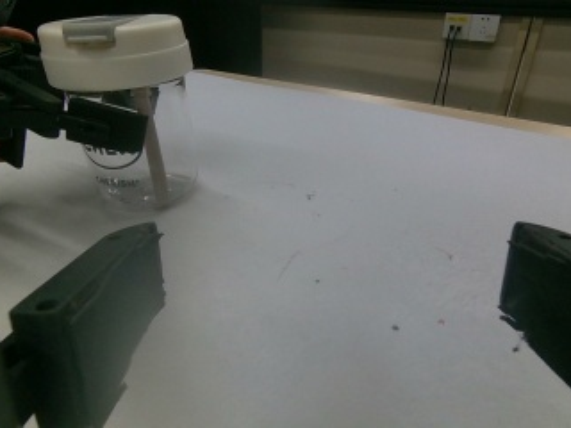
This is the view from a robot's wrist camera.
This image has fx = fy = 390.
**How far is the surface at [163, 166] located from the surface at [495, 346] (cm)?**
21.0

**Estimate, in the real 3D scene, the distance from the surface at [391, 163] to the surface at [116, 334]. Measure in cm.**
27.8

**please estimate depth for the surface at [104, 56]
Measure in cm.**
20.5

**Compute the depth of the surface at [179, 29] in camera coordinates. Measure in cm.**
22.6

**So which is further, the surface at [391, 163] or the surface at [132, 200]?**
surface at [391, 163]

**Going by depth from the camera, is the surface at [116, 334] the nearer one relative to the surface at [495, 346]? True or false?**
true

